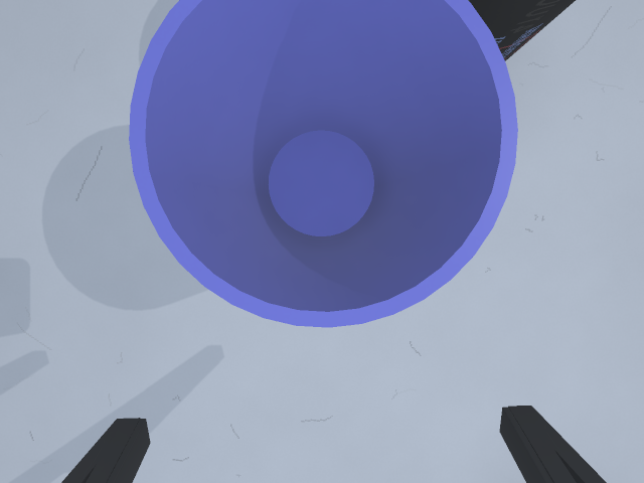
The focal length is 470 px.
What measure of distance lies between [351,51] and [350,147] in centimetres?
7.4

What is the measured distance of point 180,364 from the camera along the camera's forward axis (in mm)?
202

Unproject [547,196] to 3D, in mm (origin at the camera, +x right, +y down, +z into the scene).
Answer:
(97, -19, 200)

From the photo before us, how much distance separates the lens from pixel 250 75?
122 millimetres

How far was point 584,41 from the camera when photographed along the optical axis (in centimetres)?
19.7

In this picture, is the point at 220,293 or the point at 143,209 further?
the point at 143,209

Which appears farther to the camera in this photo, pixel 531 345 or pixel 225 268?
pixel 531 345

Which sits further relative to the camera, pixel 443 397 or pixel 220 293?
pixel 443 397

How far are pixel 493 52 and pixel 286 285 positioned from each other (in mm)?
62

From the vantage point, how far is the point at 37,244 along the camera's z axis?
0.199 m

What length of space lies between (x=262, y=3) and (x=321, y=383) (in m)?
0.154

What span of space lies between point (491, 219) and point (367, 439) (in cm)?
14.8

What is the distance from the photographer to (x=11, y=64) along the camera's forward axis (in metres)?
0.196

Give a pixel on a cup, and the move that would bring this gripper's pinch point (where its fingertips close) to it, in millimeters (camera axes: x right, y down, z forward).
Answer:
(323,150), offset (0, -71, 111)

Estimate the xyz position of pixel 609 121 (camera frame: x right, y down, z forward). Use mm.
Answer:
(122, -51, 199)

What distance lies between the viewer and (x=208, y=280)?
3.43 inches

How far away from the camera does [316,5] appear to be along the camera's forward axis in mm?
102

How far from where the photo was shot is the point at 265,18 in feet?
0.335
